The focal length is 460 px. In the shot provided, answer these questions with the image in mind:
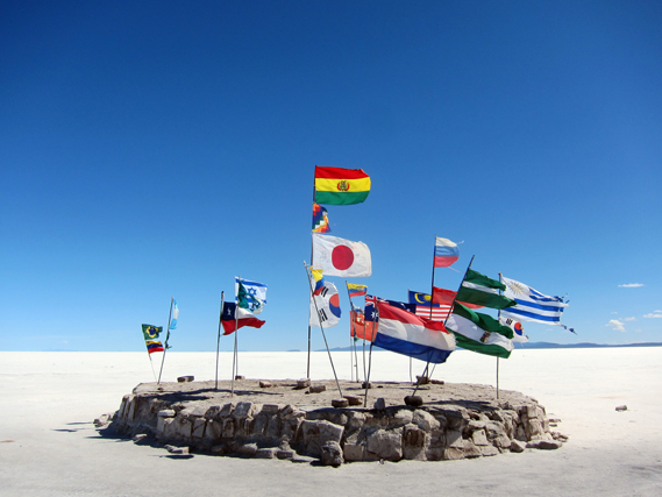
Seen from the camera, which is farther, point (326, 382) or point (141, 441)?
point (326, 382)

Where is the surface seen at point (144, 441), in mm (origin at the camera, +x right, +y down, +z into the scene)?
(-5389, 5601, 13211)

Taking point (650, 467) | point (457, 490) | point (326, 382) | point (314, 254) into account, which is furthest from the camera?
point (326, 382)

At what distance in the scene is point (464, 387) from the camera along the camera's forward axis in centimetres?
1804

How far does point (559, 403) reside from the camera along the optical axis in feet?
71.3

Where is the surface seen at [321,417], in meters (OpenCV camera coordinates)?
(-0.23, 4.27, 11.51)

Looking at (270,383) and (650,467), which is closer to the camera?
(650,467)

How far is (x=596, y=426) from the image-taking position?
15.9 meters

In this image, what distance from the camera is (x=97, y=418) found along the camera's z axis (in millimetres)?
17157

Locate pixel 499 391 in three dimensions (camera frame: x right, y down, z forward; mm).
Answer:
(6414, 5443, 17251)

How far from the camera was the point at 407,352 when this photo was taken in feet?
40.0

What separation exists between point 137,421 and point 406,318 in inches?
364

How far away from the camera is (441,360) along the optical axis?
12327mm

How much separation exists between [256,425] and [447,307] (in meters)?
7.56

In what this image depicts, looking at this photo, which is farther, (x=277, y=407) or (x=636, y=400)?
(x=636, y=400)

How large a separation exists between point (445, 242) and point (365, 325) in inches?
183

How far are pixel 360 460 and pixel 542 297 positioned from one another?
8.65 m

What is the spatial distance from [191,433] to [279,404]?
2576mm

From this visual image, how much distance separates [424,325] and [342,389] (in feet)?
18.6

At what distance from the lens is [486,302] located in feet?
44.1

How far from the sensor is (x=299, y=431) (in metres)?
11.4

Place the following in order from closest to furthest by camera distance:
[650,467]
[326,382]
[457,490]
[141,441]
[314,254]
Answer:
1. [457,490]
2. [650,467]
3. [141,441]
4. [314,254]
5. [326,382]

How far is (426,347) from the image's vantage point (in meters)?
12.2
